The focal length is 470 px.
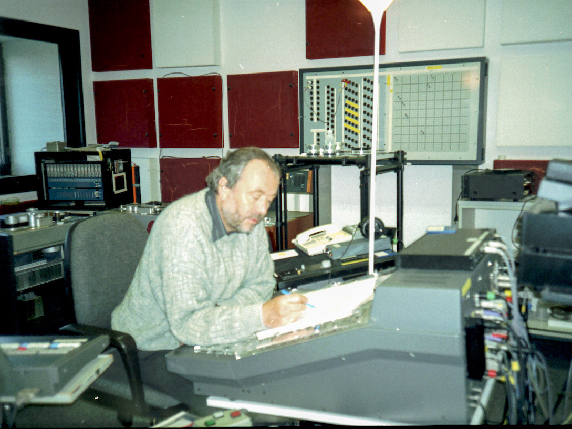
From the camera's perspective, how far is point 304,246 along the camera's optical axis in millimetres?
2065

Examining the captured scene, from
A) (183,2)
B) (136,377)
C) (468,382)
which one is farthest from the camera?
(183,2)

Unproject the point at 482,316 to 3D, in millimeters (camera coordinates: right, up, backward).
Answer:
(448, -233, -1069)

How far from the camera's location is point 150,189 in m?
4.14

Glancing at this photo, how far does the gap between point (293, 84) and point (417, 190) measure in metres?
1.20

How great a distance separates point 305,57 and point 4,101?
243 cm

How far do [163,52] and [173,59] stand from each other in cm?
11

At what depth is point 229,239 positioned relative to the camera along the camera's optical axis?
162 centimetres

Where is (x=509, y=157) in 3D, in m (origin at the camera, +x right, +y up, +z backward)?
(1.45, 0.37, -3.05)

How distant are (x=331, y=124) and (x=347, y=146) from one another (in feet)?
0.65

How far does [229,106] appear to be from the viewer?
12.4 ft

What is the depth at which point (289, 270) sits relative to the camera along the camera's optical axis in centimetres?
188

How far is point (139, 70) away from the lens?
4058 mm

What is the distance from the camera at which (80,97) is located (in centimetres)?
409

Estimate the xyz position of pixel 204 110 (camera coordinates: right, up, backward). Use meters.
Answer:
(-0.65, 0.83, -3.81)

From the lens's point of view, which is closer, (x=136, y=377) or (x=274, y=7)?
(x=136, y=377)

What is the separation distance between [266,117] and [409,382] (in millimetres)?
2904

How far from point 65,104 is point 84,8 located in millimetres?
852

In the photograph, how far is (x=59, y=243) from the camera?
2.90 meters

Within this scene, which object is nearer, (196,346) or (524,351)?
(524,351)

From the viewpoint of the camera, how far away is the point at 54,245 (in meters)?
2.87

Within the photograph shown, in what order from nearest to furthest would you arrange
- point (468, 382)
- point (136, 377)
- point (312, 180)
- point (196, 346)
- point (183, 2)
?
point (468, 382) < point (196, 346) < point (136, 377) < point (312, 180) < point (183, 2)

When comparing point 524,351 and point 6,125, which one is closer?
point 524,351
